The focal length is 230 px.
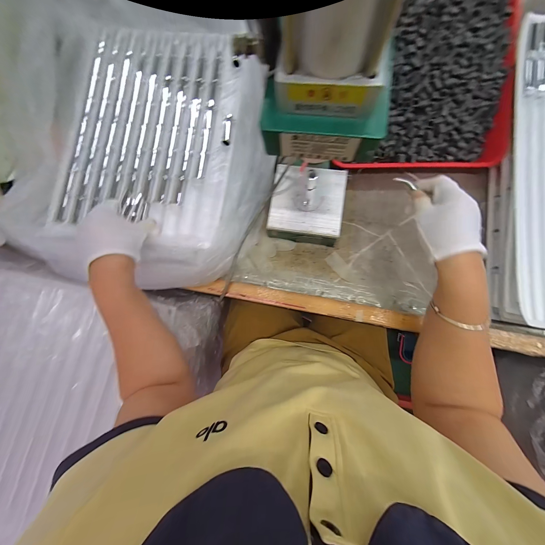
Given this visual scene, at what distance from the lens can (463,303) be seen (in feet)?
0.896

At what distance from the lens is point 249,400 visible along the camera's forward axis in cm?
23.8

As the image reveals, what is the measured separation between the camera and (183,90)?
0.423 meters

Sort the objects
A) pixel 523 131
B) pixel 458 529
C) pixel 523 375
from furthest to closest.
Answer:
1. pixel 523 375
2. pixel 523 131
3. pixel 458 529

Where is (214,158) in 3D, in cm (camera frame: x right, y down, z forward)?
(-10.2, -20.0, 40.3)

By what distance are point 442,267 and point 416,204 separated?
0.096 meters

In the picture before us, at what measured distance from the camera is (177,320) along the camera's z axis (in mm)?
426

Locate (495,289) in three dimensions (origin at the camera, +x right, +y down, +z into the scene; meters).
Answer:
(0.371, 0.028, 0.381)

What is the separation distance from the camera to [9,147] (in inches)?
15.37

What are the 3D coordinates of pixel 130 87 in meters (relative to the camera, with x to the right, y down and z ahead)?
(-0.266, -0.347, 0.430)

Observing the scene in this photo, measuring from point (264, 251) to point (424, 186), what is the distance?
10.31 inches

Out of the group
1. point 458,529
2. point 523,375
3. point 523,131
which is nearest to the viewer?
point 458,529

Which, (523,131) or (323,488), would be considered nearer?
(323,488)

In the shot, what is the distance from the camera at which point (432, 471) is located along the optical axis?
0.180m

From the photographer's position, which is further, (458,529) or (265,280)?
(265,280)

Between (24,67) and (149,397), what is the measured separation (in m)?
0.561

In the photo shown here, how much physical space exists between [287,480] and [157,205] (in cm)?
40.3

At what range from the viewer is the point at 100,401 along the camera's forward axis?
38.8cm

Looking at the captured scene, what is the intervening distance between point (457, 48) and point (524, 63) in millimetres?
107

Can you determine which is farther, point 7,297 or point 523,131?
point 7,297

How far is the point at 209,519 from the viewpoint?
142 mm

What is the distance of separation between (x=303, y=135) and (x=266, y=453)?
25.9cm

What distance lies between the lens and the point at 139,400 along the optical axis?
0.295m
